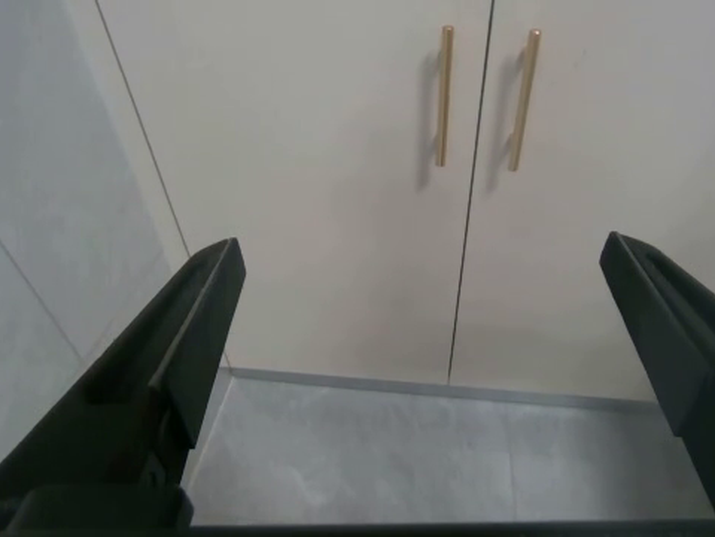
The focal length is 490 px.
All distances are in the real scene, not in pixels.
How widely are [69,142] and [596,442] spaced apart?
0.94 metres

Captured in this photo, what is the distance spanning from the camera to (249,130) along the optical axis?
567mm

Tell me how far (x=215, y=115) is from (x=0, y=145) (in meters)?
0.20

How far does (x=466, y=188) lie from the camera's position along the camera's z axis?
1.921 ft

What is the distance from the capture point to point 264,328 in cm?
80.4

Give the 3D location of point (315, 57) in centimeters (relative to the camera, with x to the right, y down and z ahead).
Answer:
(-4.2, -21.6, 50.1)

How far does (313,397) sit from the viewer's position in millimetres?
962

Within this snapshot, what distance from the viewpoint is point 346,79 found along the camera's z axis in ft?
1.69

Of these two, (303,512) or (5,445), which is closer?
(5,445)

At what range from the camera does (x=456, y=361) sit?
812 mm

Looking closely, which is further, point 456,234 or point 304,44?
point 456,234

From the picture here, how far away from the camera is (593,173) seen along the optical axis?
54.7cm

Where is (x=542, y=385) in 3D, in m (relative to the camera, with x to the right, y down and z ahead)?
(0.327, 0.205, 0.825)

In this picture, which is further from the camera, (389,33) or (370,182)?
(370,182)

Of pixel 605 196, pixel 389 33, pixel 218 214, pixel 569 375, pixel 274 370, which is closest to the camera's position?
pixel 389 33

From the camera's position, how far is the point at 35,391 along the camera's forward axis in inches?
20.58

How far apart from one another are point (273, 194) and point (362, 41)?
223 mm

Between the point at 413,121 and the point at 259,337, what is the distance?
18.10 inches

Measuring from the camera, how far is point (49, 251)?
527 millimetres

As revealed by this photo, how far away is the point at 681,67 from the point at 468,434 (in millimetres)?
680

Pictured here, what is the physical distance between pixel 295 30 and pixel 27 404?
0.47m

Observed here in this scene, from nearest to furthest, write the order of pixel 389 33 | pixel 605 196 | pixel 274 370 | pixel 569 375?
pixel 389 33 < pixel 605 196 < pixel 569 375 < pixel 274 370

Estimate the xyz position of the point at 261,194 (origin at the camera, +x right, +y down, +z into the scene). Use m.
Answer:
(-0.120, -0.094, 0.626)
